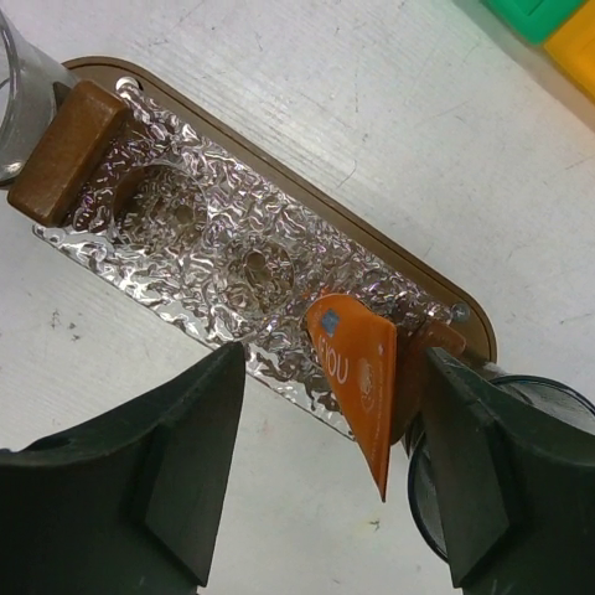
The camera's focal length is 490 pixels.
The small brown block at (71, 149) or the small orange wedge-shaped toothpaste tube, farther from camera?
the small brown block
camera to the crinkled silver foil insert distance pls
8.2 inches
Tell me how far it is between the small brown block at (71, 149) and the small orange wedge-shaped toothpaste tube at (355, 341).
5.5 inches
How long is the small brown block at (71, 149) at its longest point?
2.3 inches
